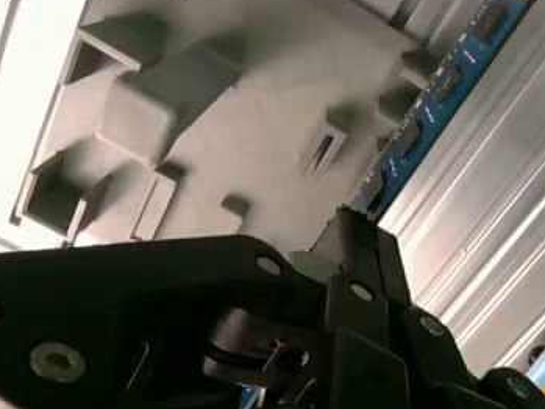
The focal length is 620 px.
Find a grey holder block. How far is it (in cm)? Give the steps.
Location: (131, 39)
Endpoints: (71, 54), (166, 34)
Size in pixels = √((166 - 71)² + (54 - 34)²) = 97 px
Physical size ≈ 5.7 cm
Depth = focal length · physical size / size in pixels = 620 · 5.7 / 97 = 36.4 cm
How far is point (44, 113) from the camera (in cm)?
39.4
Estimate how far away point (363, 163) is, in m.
0.388
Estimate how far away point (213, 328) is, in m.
0.111
